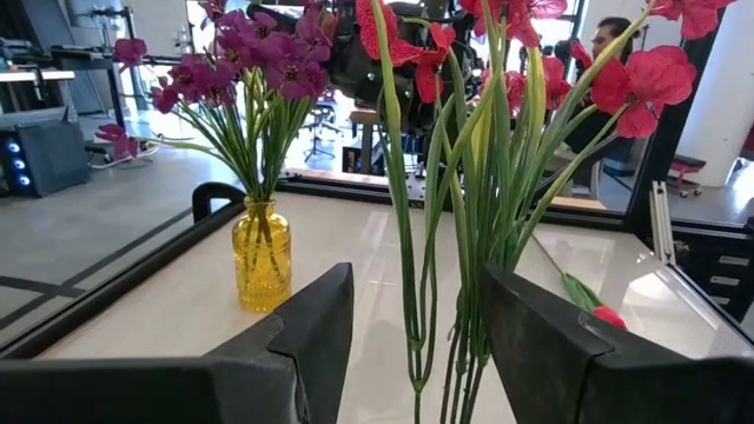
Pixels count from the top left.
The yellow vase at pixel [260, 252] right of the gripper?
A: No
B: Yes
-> A
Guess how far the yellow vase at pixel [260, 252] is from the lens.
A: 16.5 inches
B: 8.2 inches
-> A
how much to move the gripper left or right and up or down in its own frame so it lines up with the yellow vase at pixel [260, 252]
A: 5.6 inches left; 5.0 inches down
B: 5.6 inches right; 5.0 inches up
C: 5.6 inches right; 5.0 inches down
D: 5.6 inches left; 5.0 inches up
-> A
